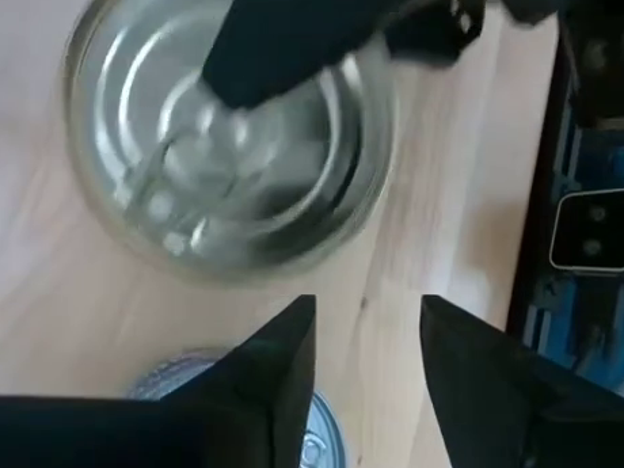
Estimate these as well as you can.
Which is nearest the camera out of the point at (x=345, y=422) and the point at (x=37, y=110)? the point at (x=37, y=110)
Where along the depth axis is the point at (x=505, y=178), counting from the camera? 0.242m
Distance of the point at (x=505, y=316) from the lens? 0.236m
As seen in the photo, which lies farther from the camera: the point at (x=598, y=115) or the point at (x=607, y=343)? the point at (x=607, y=343)
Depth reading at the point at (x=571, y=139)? 0.262m
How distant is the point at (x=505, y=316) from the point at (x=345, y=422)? 0.107m
